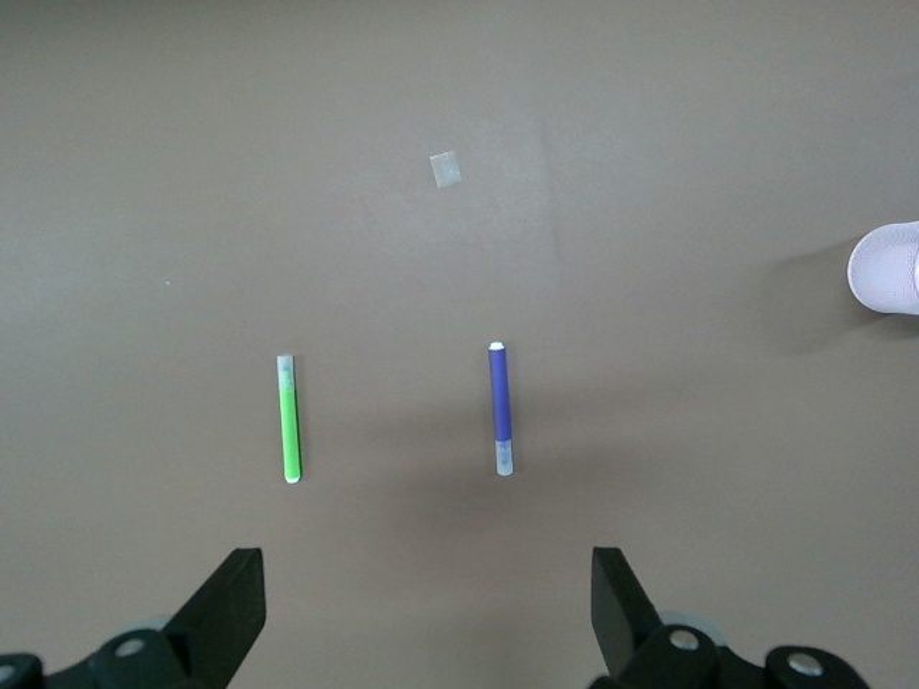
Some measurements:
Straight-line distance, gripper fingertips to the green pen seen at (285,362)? 17.0 in.
